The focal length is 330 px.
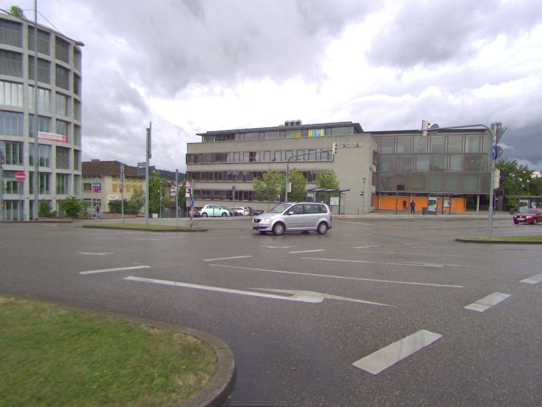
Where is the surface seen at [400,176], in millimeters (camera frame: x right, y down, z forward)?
(23206, -4560, 60922)

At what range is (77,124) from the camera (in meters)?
50.6

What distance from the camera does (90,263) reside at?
7461 mm

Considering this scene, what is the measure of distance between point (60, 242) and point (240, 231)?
7.69 metres

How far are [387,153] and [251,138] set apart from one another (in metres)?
24.9

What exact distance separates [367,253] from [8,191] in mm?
47866

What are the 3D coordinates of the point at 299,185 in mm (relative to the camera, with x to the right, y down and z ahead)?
(3778, -2229, 43856)

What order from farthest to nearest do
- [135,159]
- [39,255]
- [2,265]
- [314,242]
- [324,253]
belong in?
1. [135,159]
2. [314,242]
3. [324,253]
4. [39,255]
5. [2,265]

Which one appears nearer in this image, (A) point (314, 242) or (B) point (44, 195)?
(A) point (314, 242)

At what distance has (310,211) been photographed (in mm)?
17443

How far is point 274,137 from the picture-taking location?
5539 cm

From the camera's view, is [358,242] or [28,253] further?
[358,242]

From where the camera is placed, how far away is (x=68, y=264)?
721 centimetres

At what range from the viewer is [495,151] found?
15.8 meters

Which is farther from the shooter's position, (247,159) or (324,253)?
(247,159)

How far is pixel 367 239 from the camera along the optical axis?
1411 centimetres

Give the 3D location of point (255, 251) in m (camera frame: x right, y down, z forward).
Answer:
(-0.47, 1.37, 9.91)

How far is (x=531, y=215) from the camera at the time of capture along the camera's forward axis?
33426mm

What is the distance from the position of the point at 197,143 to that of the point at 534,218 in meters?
49.7

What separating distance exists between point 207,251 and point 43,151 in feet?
151

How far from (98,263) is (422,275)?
23.6 ft

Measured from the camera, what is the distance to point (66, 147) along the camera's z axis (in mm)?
47584

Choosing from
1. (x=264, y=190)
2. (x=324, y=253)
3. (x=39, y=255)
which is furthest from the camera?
(x=264, y=190)
